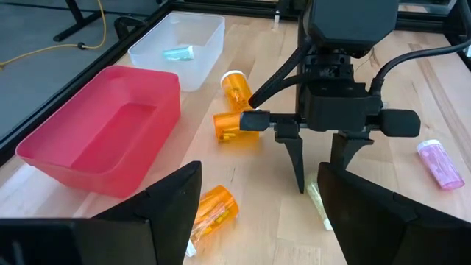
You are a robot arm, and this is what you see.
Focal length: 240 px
Input: Find x, y, z, in centimetres, such that the yellow bottle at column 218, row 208 is at the fingertip point plus (x, y, z) along the camera axes x right, y down, z forward.
Output: (-3.1, 5.9, 14.6)
